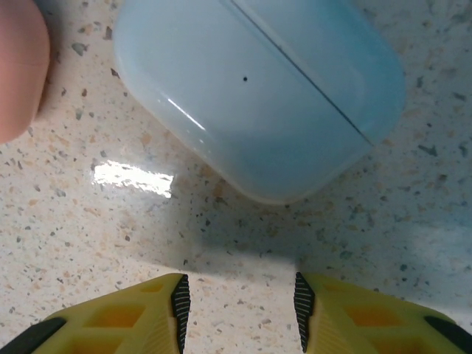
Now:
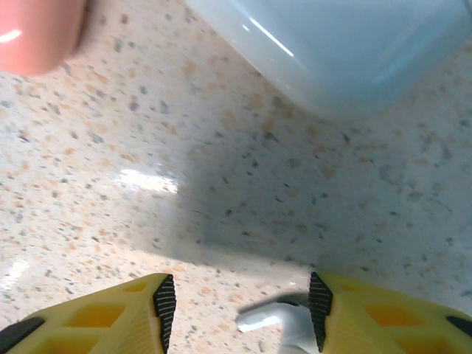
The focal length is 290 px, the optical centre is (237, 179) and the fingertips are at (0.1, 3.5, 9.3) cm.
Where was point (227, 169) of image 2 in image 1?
[183, 226]
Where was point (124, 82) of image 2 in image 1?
[84, 145]
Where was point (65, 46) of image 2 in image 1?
[28, 116]
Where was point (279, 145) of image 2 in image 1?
[228, 208]
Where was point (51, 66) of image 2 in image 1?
[16, 135]
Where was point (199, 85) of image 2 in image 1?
[155, 154]
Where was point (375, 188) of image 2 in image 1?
[313, 247]
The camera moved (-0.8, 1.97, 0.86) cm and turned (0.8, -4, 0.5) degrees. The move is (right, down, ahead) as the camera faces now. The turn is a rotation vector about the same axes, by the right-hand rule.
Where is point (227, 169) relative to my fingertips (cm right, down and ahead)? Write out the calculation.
Same point in image 1: (183, 226)
Lens distortion: small
Without the rotation = (183, 226) rotated by (-0.8, 4, -0.5) degrees = (204, 230)
Disparity in y = 230 − 169 = 61 px
Pixels from centre = 230 − 179 = 51 px
Depth = (focal length × move down − pixels from centre × move ahead) / disparity = (290 × 1.97 − 51 × 0.86) / 61 = (571.3 − 43.86) / 61 = 527.44 / 61 = 8.6 cm
Right of the camera = (x − centre x) × depth / focal length = (227 − 237) × 8.6 / 290 = -0.3 cm
Down from the camera = (y − centre y) × depth / focal length = (169 − 179) × 8.6 / 290 = -0.3 cm
From the fingertips = (right, down, depth) − fingertips = (-0.3, -0.3, 8.6) − (0.1, 3.5, 9.3) = (-0.4, -3.8, -0.7) cm
Between the fingers? no
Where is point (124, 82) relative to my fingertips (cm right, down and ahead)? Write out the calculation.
Same point in image 1: (84, 145)
Lens distortion: small
Without the rotation = (84, 145) rotated by (-0.8, 4, -0.5) degrees = (109, 151)
Disparity in y = 151 − 82 = 69 px
Pixels from centre = 151 − 179 = -28 px
Depth = (focal length × move down − pixels from centre × move ahead) / disparity = (290 × 1.97 − (-28) × 0.86) / 69 = (571.3 − (-24.08)) / 69 = 595.38 / 69 = 8.6 cm
Right of the camera = (x − centre x) × depth / focal length = (124 − 237) × 8.6 / 290 = -3.4 cm
Down from the camera = (y − centre y) × depth / focal length = (82 − 179) × 8.6 / 290 = -2.9 cm
From the fingertips = (right, down, depth) − fingertips = (-3.4, -2.9, 8.6) − (0.1, 3.5, 9.3) = (-3.5, -6.4, -0.7) cm
Between the fingers? no
